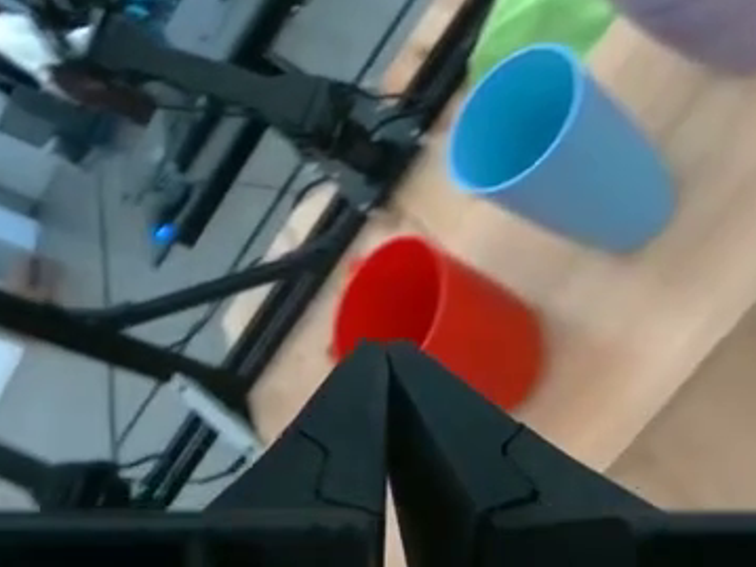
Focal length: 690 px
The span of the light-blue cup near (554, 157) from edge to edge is 2.6 inches.
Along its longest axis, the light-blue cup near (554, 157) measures 4.6 inches.
